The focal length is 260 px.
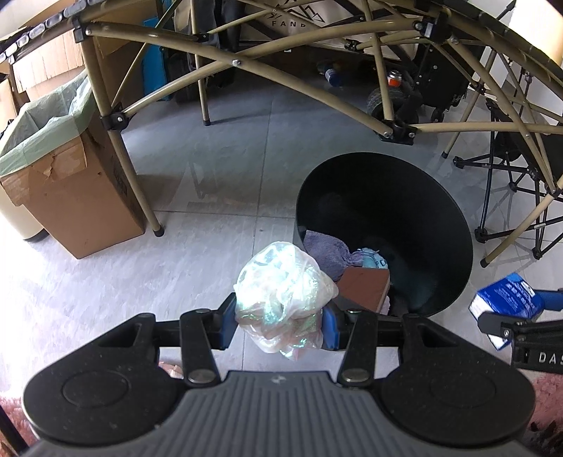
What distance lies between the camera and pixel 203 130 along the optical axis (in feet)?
2.512

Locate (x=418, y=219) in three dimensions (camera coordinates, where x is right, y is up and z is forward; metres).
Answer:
(0.208, 0.022, 0.356)

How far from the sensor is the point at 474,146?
33.43 inches

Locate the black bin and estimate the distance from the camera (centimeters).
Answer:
(454,225), 28.5 centimeters

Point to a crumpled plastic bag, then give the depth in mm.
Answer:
[283, 295], 125 mm

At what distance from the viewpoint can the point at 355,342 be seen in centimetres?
7.6

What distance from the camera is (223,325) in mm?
101

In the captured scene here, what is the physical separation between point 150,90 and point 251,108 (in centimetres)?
43.7

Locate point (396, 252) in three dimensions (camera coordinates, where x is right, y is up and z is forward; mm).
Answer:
(211, -33, 443)

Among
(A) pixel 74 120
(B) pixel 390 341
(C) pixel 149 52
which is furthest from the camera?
(C) pixel 149 52

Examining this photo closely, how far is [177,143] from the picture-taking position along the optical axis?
2.392 ft

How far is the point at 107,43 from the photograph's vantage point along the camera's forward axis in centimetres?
50.0

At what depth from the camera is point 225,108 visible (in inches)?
32.99

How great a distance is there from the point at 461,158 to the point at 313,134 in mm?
546

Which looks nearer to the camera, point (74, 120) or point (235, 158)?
point (74, 120)

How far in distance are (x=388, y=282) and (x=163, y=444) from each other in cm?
38.7

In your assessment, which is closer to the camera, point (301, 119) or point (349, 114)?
point (349, 114)

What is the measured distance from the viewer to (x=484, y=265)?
0.542 meters

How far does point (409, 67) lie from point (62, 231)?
1003 millimetres
